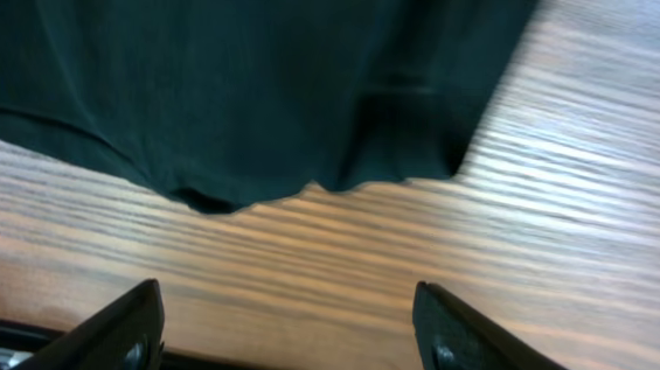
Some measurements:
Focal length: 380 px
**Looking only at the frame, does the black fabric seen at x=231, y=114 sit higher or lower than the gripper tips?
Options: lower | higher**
higher

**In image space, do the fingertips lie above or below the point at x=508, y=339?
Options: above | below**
above

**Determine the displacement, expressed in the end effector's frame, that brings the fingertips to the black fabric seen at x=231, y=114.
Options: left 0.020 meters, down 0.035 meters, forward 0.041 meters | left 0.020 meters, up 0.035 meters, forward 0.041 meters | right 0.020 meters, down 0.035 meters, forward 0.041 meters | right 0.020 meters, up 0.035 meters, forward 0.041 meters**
left 0.020 meters, up 0.035 meters, forward 0.041 meters

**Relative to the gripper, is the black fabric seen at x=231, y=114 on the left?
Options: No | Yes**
Yes

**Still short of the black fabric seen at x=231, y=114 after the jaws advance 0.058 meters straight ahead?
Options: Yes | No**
No

